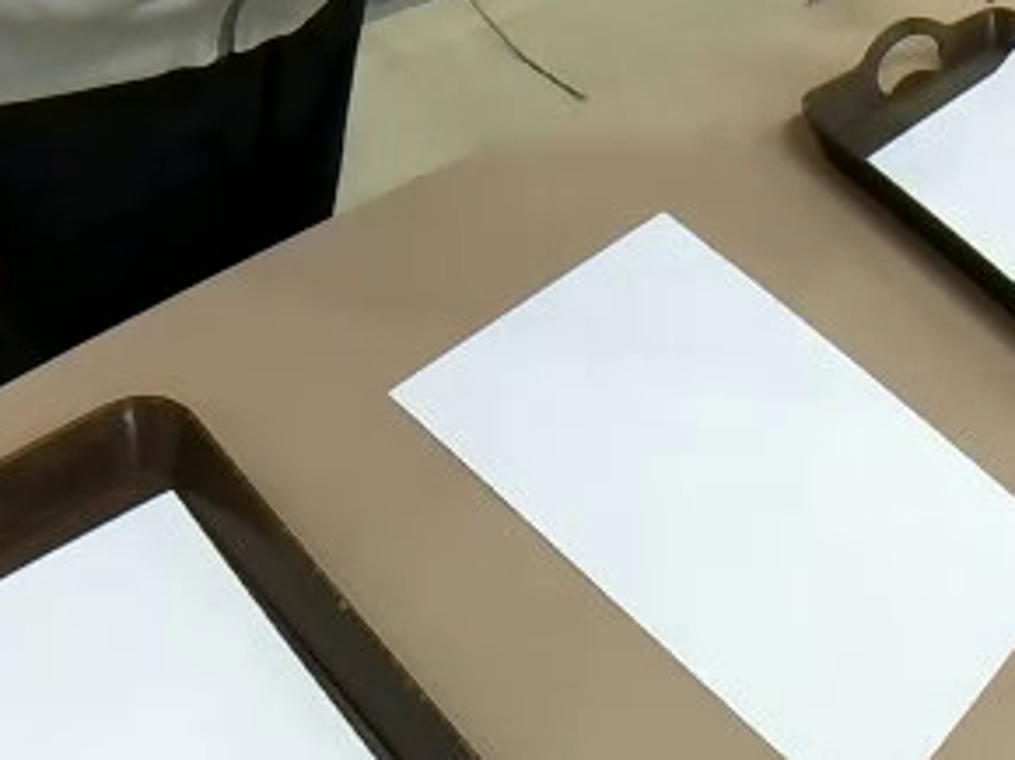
Taking its longest dimension, the sheet @ (705, 457) measures about 0.295 m.
From the lens, the sheet @ (705, 457) is about 0.605 m away.
